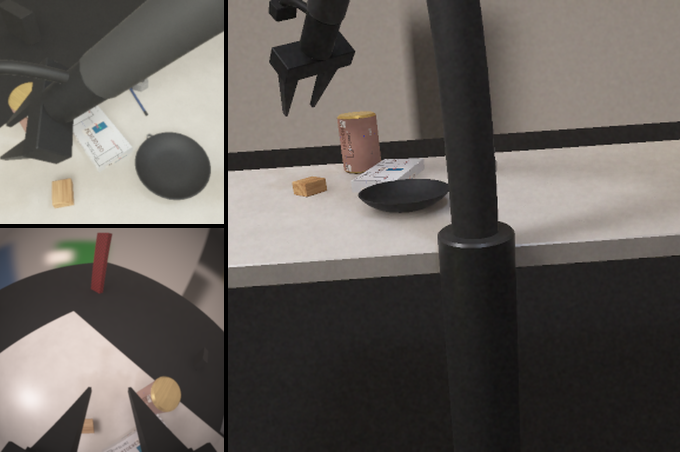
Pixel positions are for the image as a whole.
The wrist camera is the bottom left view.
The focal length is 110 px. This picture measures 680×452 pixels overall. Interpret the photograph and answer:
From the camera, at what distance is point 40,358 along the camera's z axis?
275mm

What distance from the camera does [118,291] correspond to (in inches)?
87.33

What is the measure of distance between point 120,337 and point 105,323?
301 mm

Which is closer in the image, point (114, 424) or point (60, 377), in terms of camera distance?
point (114, 424)

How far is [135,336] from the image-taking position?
1405 mm

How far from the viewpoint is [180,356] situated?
4.335 ft

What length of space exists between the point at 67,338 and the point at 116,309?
1489 mm

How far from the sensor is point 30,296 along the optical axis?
5.519 ft

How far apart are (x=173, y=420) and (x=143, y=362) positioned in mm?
962

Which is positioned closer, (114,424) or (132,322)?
(114,424)

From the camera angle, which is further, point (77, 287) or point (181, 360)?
point (77, 287)

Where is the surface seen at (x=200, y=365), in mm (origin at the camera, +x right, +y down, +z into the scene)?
(1246, 356, 1129)

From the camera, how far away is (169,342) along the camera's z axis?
145.7 cm

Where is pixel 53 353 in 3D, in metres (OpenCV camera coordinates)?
(-0.179, 0.041, 0.298)

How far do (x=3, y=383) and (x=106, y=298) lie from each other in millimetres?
1995

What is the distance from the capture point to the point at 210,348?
63.99 inches

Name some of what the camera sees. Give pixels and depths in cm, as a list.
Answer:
- block [88,426]: 17.5 cm
- can [161,394]: 16.4 cm

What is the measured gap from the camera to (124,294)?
7.131ft
